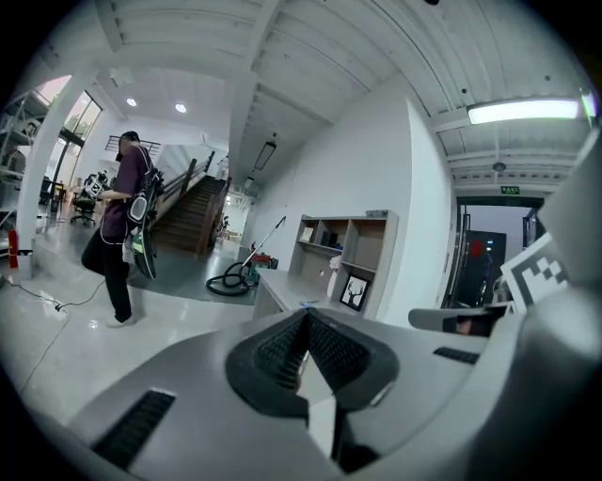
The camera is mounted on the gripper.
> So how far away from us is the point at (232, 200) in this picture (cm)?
386.5
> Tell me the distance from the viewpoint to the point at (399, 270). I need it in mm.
672
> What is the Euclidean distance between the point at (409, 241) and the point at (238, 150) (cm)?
350.3
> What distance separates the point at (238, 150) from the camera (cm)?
269.9
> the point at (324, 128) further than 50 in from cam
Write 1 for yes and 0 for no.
1
